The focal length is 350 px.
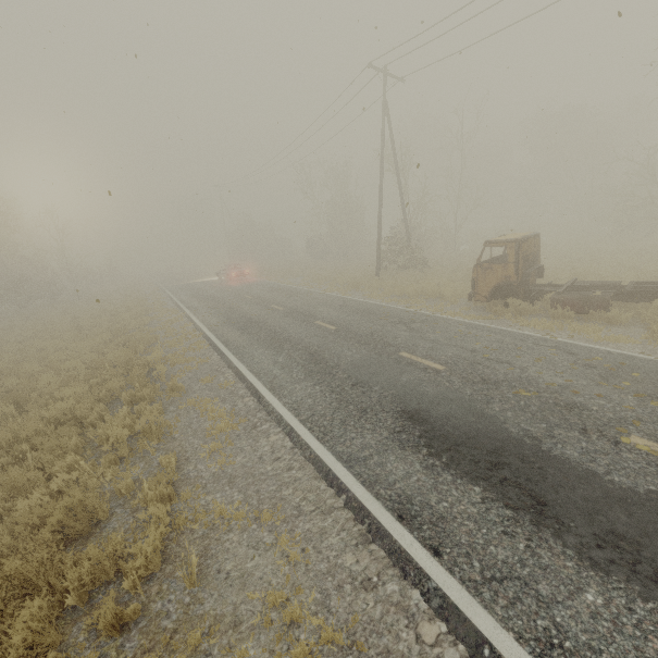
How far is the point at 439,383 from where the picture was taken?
24.1ft

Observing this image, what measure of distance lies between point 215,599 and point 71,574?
67.9 inches

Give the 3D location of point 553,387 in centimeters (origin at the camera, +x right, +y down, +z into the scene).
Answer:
(424, 112, 664)

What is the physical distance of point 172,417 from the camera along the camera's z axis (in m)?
7.96

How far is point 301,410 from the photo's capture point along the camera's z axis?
7.17 meters

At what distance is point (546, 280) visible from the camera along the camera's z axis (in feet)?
51.1

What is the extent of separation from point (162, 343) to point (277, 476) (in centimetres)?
1083

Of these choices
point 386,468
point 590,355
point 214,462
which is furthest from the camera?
point 590,355

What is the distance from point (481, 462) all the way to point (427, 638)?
2390 millimetres

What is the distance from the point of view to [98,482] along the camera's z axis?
5.89 metres

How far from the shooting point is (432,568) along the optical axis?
11.9 feet

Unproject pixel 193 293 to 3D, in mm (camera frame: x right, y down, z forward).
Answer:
(-10535, -2758, 26795)

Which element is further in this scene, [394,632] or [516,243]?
[516,243]

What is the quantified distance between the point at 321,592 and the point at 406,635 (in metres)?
0.93

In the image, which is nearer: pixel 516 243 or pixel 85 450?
pixel 85 450

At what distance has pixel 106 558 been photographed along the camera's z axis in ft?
13.5

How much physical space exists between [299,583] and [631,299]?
40.7 feet

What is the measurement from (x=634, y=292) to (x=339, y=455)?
419 inches

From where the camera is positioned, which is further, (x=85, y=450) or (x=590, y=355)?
(x=590, y=355)

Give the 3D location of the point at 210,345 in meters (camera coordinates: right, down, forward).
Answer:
(-4.49, 0.62, 13.07)

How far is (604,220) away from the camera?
29960 millimetres

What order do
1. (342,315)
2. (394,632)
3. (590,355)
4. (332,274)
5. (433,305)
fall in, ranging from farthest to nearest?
(332,274)
(433,305)
(342,315)
(590,355)
(394,632)
